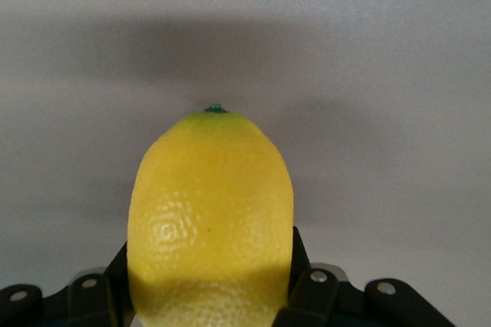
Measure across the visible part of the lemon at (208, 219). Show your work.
Actual span ≈ 5.6 cm
Opposite edges: (128, 219), (292, 219)
Span in pixels = 292 - 128 = 164 px
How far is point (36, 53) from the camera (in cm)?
18.0
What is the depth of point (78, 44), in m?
0.177
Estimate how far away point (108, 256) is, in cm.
21.3
